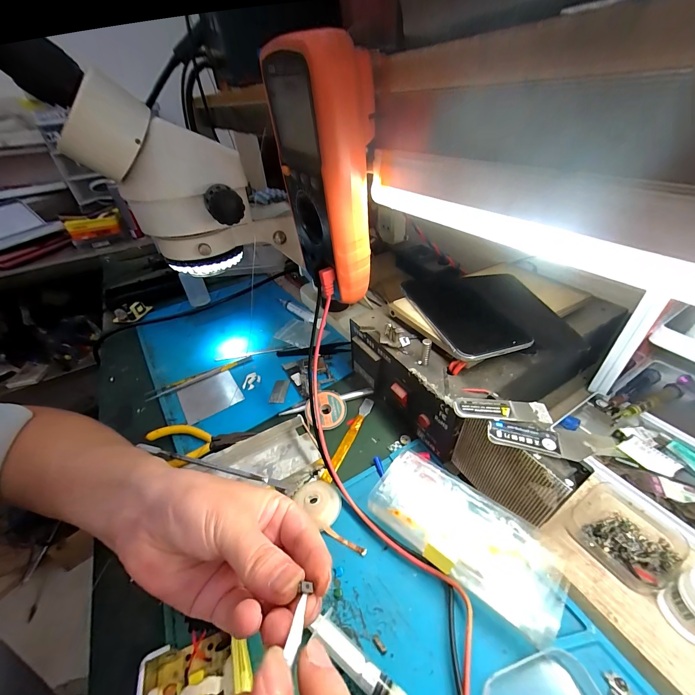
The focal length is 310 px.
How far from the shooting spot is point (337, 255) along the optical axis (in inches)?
9.83

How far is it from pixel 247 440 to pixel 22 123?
1070mm

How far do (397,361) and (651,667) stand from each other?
252 millimetres

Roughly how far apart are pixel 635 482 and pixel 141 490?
0.396 metres

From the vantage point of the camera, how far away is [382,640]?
0.202 m

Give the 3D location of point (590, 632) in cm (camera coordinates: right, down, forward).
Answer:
(15.6, 18.3, 19.7)

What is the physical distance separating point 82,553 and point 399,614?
3.835ft

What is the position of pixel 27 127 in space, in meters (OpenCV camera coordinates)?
(-0.809, -0.556, 0.775)

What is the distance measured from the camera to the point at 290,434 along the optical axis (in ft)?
1.099

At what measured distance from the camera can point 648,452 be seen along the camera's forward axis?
0.956ft

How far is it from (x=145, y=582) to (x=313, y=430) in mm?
182

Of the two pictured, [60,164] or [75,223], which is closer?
[75,223]

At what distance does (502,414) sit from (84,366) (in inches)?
39.20

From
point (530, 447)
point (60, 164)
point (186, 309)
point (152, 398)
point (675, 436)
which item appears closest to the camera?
point (530, 447)

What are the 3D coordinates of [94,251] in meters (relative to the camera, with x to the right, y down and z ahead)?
(-0.608, -0.230, 0.736)

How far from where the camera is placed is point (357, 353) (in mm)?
348

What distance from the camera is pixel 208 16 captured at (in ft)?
1.859

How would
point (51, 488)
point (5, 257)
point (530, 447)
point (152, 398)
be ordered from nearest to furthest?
1. point (530, 447)
2. point (51, 488)
3. point (152, 398)
4. point (5, 257)

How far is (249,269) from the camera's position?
641 mm

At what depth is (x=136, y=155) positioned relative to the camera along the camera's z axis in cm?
25.7

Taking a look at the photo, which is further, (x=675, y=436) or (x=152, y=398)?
(x=152, y=398)

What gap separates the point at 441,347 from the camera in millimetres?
283

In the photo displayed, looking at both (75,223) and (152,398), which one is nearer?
(152,398)
